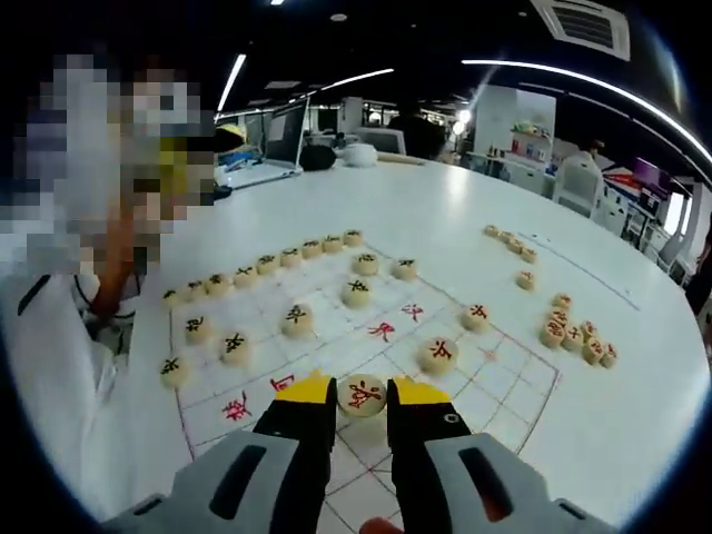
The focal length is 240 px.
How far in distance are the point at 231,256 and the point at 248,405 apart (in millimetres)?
210

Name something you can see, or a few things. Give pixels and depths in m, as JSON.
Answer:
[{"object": "chessboard", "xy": [501, 389], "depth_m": 0.130}]

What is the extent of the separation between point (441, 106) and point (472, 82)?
0.939 meters

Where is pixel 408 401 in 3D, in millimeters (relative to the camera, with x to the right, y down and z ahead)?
(21, 57, 88)

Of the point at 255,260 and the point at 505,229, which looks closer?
the point at 255,260

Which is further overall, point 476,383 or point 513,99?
point 513,99

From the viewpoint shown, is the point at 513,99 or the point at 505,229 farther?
the point at 513,99

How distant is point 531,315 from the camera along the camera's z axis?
0.627ft

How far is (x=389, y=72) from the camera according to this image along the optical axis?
383.7 cm

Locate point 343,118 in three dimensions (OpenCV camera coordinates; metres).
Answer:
(-0.409, -3.496, 4.641)

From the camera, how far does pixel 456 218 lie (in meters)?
0.398

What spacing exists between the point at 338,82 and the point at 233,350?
5993mm

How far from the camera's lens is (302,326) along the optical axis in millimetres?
174

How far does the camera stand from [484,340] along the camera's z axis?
170 millimetres

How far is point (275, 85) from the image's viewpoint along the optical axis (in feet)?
12.960

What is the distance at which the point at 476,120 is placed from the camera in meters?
3.608

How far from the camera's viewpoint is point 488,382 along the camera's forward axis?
138 millimetres

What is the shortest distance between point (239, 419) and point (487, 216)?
500 millimetres
